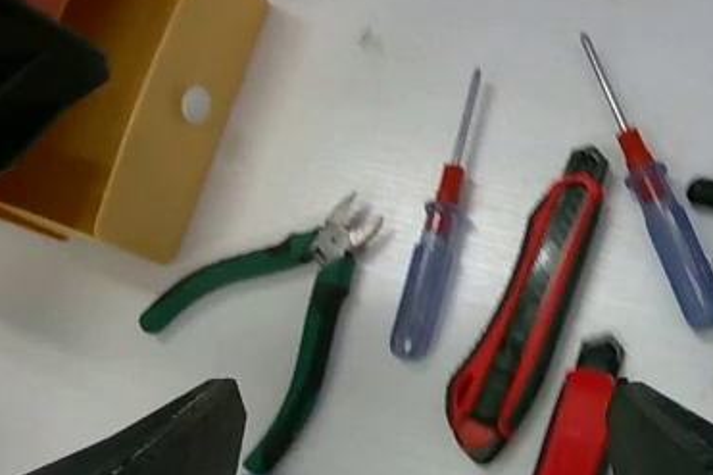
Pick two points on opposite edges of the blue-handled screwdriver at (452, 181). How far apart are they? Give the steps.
Physical span ≈ 15.9 cm
Endpoints: (406, 359), (481, 73)
Apparent span = √((481 − 406)² + (359 − 73)²) = 296 px
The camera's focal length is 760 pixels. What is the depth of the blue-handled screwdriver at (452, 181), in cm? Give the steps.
Depth = focal length × physical span / apparent span = 760 × 15.9 / 296 = 40.8 cm
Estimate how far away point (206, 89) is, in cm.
44.3
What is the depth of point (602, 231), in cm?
37.0
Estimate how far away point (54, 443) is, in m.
0.451
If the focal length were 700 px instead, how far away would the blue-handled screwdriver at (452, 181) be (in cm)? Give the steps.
Depth = focal length × physical span / apparent span = 700 × 15.9 / 296 = 37.6 cm
